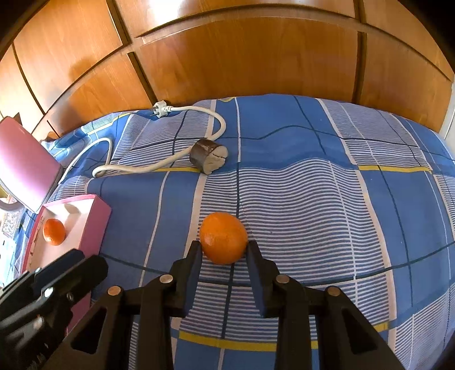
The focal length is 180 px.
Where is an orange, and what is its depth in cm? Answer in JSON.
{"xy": [223, 236], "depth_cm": 10.8}
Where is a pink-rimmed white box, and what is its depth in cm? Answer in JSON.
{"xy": [79, 216], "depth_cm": 18.0}
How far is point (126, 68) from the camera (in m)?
0.22
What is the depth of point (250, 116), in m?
0.21
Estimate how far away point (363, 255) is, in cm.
9.7
